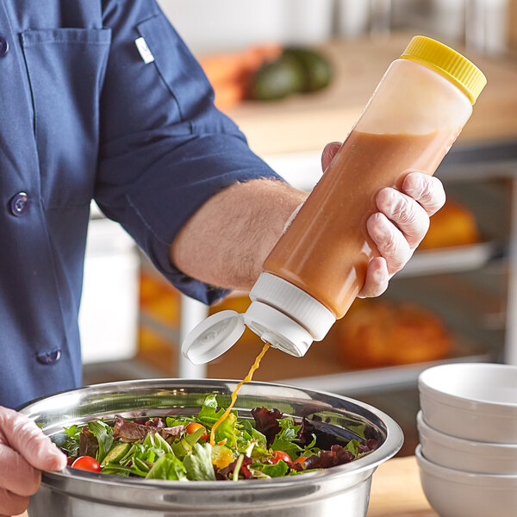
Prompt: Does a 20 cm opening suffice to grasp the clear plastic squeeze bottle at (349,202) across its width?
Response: Yes.

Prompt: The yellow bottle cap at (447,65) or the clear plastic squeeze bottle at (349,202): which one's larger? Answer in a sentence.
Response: That's the clear plastic squeeze bottle.

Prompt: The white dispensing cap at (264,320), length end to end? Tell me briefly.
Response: 11.5 cm, roughly.

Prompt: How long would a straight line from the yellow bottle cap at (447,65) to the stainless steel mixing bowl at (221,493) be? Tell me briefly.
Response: Looks like 37.8 cm.

